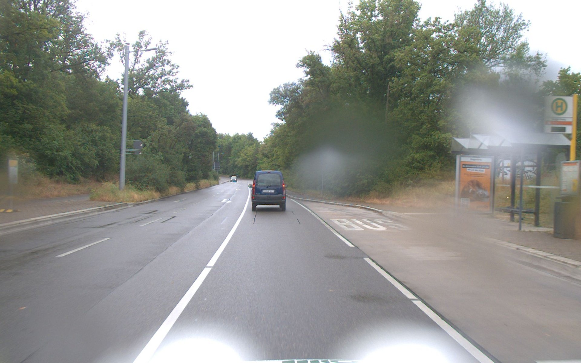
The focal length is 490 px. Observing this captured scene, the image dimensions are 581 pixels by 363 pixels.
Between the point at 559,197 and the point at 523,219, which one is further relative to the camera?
the point at 523,219

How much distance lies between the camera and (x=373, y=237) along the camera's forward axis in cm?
1288

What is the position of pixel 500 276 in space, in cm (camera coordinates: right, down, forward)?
(329, 150, 784)

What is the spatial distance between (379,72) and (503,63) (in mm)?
14496

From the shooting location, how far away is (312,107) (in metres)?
38.1

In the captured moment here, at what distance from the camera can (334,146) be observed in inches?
1468

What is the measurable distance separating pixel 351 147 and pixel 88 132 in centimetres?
2942

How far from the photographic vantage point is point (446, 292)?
6757mm

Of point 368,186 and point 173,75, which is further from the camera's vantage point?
point 173,75

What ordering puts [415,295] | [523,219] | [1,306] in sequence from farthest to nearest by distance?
[523,219] → [415,295] → [1,306]

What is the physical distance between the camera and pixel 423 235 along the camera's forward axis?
13.3 metres

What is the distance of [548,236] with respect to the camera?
472 inches

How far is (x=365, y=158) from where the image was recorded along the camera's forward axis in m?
32.6

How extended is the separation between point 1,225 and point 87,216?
589 centimetres

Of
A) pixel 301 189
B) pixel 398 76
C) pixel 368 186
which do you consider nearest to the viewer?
pixel 368 186

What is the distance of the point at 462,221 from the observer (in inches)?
624

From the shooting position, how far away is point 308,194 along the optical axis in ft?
128

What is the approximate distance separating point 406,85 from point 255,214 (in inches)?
603

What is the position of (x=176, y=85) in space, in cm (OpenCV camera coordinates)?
(-1868, -1394, 7691)

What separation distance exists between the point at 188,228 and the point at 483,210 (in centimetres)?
1068

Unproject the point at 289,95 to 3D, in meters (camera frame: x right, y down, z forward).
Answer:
(-0.49, -6.96, 42.66)

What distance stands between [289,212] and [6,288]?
15.7 metres

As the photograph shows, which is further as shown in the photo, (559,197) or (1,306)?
(559,197)
